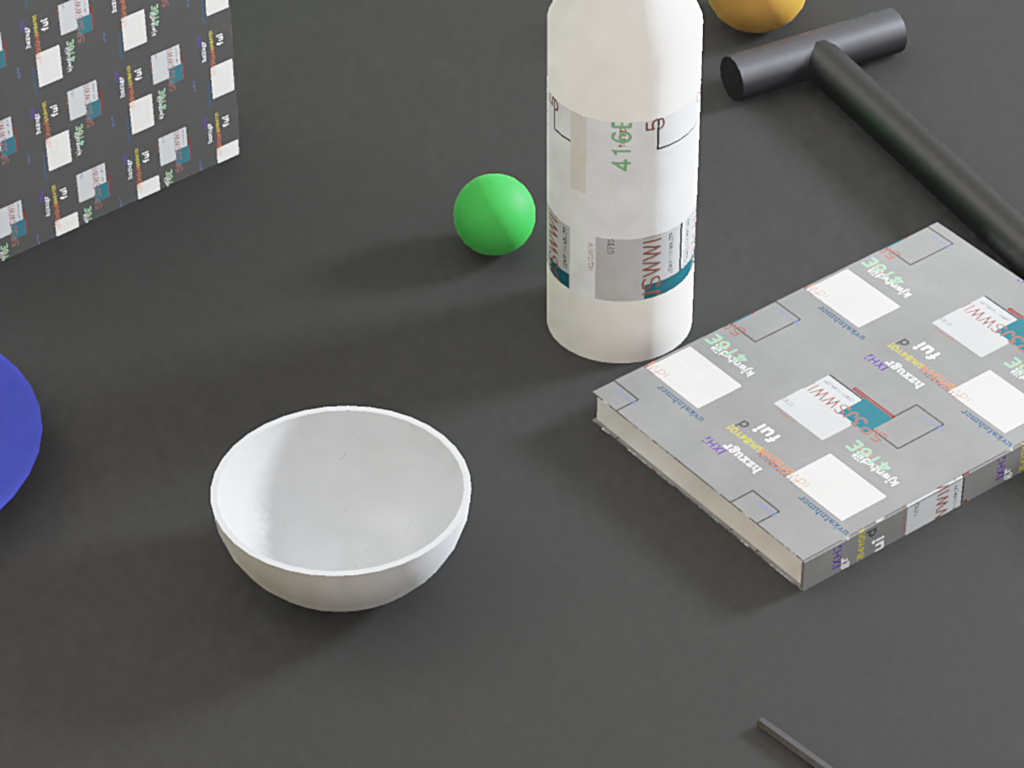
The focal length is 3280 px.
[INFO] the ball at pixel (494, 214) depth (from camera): 1.74 m.
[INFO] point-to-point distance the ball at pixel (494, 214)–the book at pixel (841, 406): 0.23 m.
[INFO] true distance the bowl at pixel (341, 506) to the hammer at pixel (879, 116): 0.43 m.
